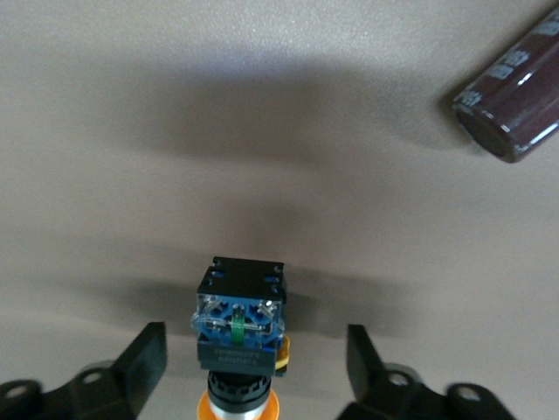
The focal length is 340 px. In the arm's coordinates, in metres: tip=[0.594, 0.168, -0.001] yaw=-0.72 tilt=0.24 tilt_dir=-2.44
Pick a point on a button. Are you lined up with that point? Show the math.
Button: pixel (239, 328)
Going straight down, the gripper lands at: (259, 334)
Error right in the image ≈ -0.005 m
Error up in the image ≈ 0.022 m
Image right, in the arm's axes = (cos(yaw), sin(yaw)) = (cos(-0.72), sin(-0.72)) = (0.752, -0.659)
Image up, in the arm's axes = (-sin(yaw), cos(yaw)) = (0.659, 0.752)
Move = error right × image right + error up × image up = -0.005 × (0.752, -0.659) + 0.022 × (0.659, 0.752) = (0.011, 0.020) m
Target = tip + move = (0.594, 0.168) + (0.011, 0.020) = (0.605, 0.188) m
Length of the move = √(0.011² + 0.020²) = 0.023 m
Lined up (within 0.02 m)? 0.023 ≥ 0.02, so no
